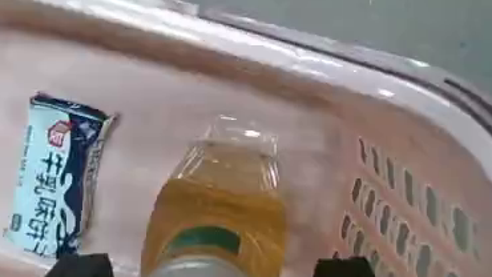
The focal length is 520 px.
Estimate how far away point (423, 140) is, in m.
0.165
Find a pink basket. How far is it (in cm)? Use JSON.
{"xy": [422, 184], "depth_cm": 19.8}
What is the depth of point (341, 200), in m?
0.298
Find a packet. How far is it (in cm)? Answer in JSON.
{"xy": [57, 179], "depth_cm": 28.5}
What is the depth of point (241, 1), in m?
0.300
